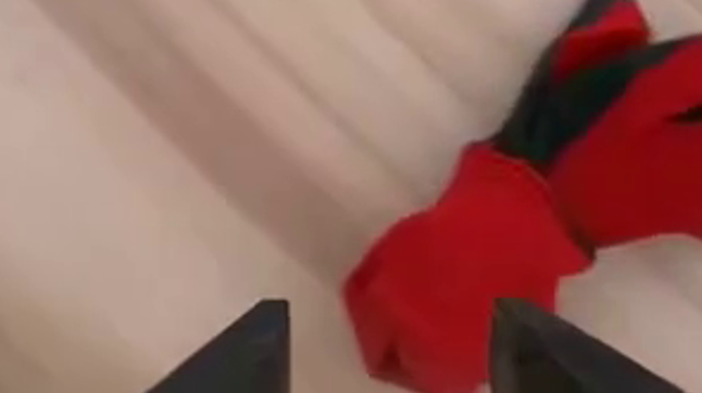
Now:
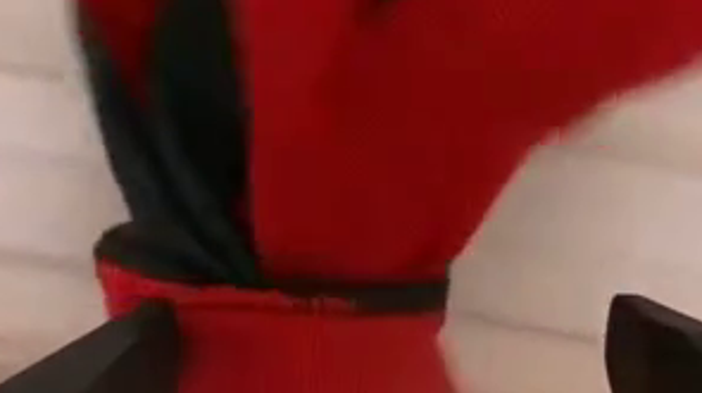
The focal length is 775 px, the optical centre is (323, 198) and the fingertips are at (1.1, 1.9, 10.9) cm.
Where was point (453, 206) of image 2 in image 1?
[624, 225]
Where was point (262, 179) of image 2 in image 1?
[569, 157]
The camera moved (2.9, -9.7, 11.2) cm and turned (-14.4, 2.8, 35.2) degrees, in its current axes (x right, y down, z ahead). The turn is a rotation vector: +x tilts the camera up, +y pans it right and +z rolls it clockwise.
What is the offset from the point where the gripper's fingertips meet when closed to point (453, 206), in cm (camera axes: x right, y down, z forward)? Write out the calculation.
Match in image 1: (624, 225)
Lens distortion: small
With the camera's turn undone = (624, 225) rotated by (14.4, -2.8, -35.2) degrees = (497, -135)
Shift in y = -135 - 206 = -341 px
Pixels from centre = -135 - 198 = -333 px
Depth = (focal length * move down - pixels from centre * move ahead) / shift = (775 * (-9.7) - (-333) * 11.2) / (-341) = (-7517.5 - (-3729.6)) / (-341) = -3787.9 / (-341) = 11.1 cm
Right of the camera = (x - centre x) * depth / focal length = (453 - 323) * 11.1 / 775 = 1.9 cm
Down from the camera = (y - centre y) * depth / focal length = (206 - 198) * 11.1 / 775 = 0.1 cm
From the fingertips = (right, down, depth) - fingertips = (1.9, 0.1, 11.1) - (1.1, 1.9, 10.9) = (0.8, -1.8, 0.2) cm
Would closing now pinch that exact spot? maybe
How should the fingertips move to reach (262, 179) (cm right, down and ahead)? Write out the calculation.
Match in image 1: (569, 157)
Lens distortion: small
With the camera's turn undone = (569, 157) rotated by (14.4, -2.8, -35.2) degrees = (413, -165)
Shift in y = -165 - 179 = -344 px
Pixels from centre = -165 - 198 = -363 px
Depth = (focal length * move down - pixels from centre * move ahead) / shift = (775 * (-9.7) - (-363) * 11.2) / (-344) = (-7517.5 - (-4065.6)) / (-344) = -3451.9 / (-344) = 10.0 cm
Right of the camera = (x - centre x) * depth / focal length = (262 - 323) * 10.0 / 775 = -0.8 cm
Down from the camera = (y - centre y) * depth / focal length = (179 - 198) * 10.0 / 775 = -0.2 cm
From the fingertips = (right, down, depth) - fingertips = (-0.8, -0.2, 10.0) - (1.1, 1.9, 10.9) = (-1.9, -2.1, -0.9) cm
Would closing now pinch that exact spot? no
